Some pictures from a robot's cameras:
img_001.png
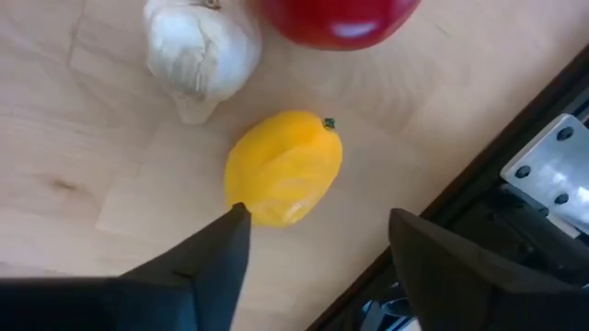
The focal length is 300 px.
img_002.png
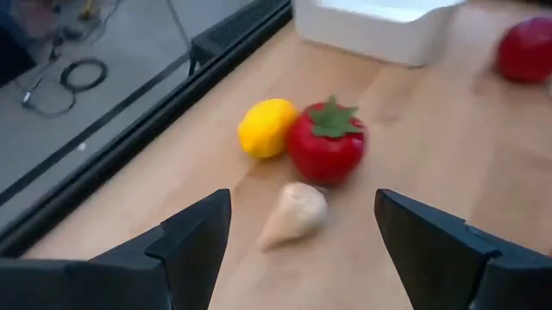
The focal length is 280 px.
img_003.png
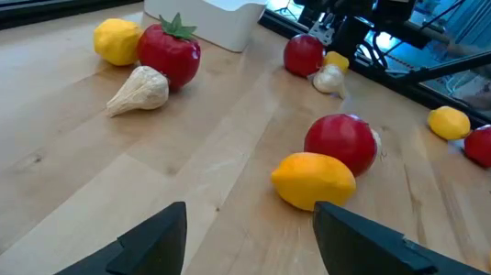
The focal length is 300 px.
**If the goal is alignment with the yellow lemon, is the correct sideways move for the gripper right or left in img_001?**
left

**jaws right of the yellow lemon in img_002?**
Yep.

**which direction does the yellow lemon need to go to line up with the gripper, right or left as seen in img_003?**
left

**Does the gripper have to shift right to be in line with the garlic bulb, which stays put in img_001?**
Nope.

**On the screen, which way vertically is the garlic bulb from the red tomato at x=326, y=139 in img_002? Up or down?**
down

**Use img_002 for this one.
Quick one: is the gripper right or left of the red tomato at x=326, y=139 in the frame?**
left

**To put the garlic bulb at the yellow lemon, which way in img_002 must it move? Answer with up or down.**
up

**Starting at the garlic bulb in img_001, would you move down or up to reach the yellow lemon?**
down

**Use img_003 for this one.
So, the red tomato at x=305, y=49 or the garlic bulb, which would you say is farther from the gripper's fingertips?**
red tomato

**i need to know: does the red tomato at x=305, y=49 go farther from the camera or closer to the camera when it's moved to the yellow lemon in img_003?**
closer

